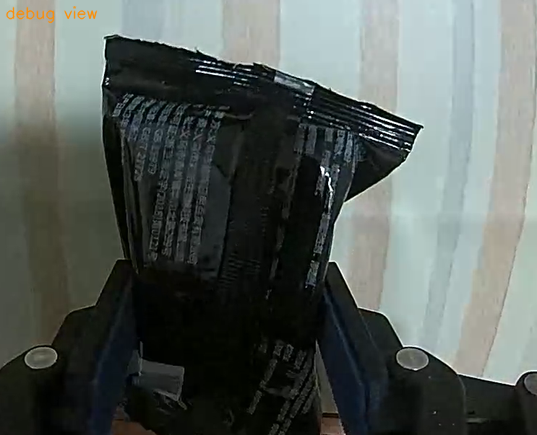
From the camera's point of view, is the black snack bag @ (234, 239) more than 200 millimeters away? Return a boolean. false
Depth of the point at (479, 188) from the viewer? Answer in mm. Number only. 138
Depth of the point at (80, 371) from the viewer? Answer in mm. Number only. 69
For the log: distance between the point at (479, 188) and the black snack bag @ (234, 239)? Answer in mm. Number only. 90
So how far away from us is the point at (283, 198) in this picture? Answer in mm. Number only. 93
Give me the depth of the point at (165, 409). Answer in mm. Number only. 109
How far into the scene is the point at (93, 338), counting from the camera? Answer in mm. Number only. 77
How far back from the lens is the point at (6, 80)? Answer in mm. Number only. 127
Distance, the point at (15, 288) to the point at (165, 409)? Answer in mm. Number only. 84
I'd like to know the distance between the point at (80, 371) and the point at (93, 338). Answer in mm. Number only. 9
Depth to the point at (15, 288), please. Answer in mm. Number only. 151
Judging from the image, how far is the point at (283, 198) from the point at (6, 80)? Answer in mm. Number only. 105
